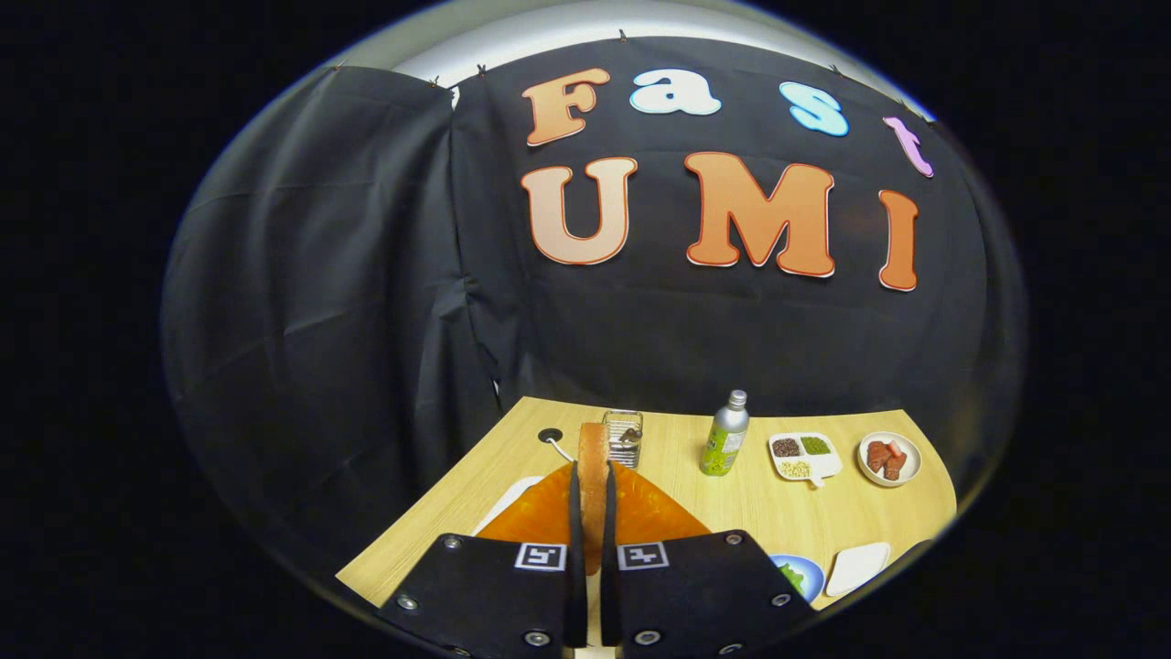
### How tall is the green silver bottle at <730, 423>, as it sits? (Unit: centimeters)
19.6cm

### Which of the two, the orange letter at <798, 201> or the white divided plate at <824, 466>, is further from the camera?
the orange letter

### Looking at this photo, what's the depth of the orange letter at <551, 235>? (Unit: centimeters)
78.7cm

